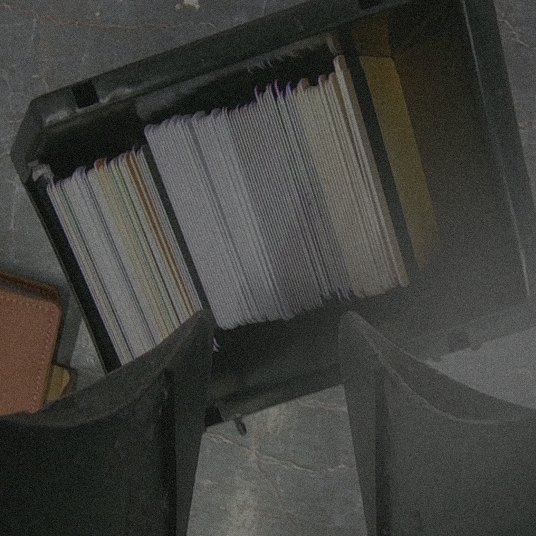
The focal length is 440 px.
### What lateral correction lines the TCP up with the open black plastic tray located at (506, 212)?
Right 7.4 centimetres.

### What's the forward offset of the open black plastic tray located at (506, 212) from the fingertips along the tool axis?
About 2.0 centimetres.

